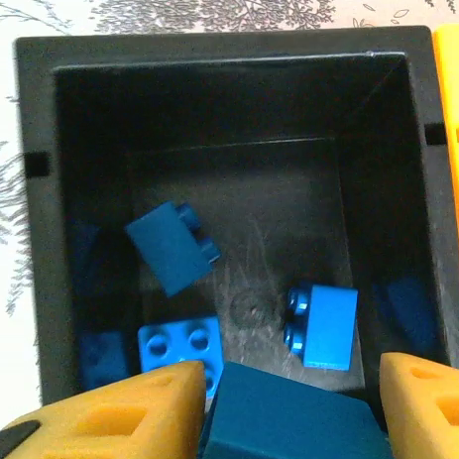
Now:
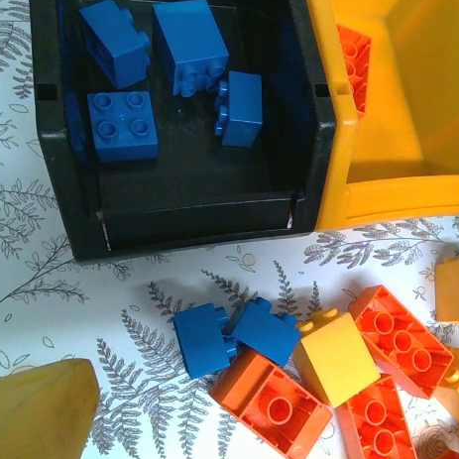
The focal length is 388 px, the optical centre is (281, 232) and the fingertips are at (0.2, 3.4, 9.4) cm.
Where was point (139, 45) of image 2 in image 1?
[202, 266]
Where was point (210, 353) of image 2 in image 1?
out of view
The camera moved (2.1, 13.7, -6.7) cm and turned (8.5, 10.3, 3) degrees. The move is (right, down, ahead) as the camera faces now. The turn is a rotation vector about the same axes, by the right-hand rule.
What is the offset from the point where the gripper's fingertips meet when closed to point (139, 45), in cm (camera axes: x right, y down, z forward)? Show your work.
Same point in image 1: (202, 266)
Lens distortion: small
With the camera's turn undone = (202, 266) rotated by (-8.5, -10.3, -3) degrees = (126, 335)
Parallax in y = 335 - 45 = 290 px
Pixels from centre = 335 - 232 = 103 px
Depth = (focal length * move down - pixels from centre * move ahead) / parallax = (388 * 13.7 - 103 * (-6.7)) / 290 = (5315.6 - (-690.1)) / 290 = 6005.7 / 290 = 20.7 cm
Right of the camera ≈ -7.7 cm
Down from the camera ≈ -10.1 cm
From the fingertips = (right, down, depth) - fingertips = (-7.7, -10.1, 20.7) - (0.2, 3.4, 9.4) = (-7.9, -13.5, 11.3) cm
Between the fingers? no
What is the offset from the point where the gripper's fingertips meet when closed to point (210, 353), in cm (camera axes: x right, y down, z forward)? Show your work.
Same point in image 1: out of view, so can't triangulate
Depth ≈ 18.1 cm
Right of the camera = (x - centre x) * depth / focal length = (210 - 281) * 18.1 / 388 = -3.3 cm
Down from the camera = (y - centre y) * depth / focal length = (353 - 232) * 18.1 / 388 = 5.6 cm
From the fingertips = (right, down, depth) - fingertips = (-3.3, 5.6, 18.1) - (0.2, 3.4, 9.4) = (-3.5, 2.2, 8.7) cm
Between the fingers? no
